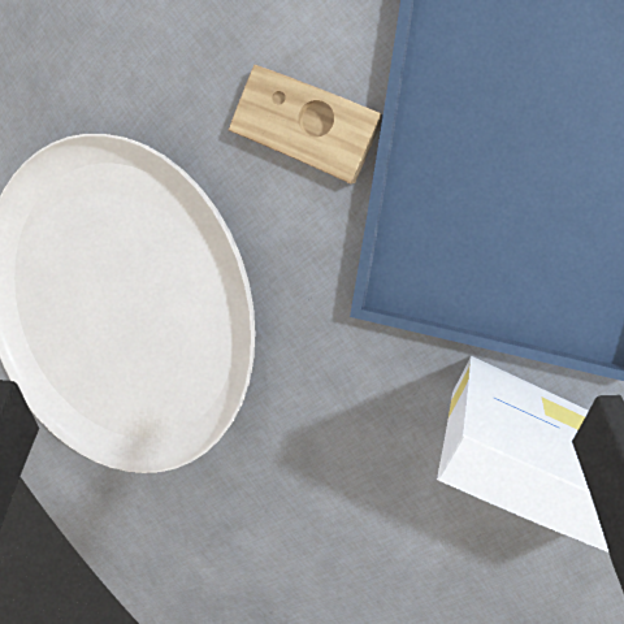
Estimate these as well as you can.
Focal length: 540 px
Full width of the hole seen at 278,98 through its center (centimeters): 0.8
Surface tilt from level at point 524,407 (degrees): 90
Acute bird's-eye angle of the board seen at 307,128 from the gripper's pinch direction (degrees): 22
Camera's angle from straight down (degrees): 23
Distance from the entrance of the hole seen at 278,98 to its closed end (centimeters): 0.3
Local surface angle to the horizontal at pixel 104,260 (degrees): 0
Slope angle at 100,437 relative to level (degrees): 31
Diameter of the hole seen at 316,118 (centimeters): 2.0
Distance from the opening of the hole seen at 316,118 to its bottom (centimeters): 0.8
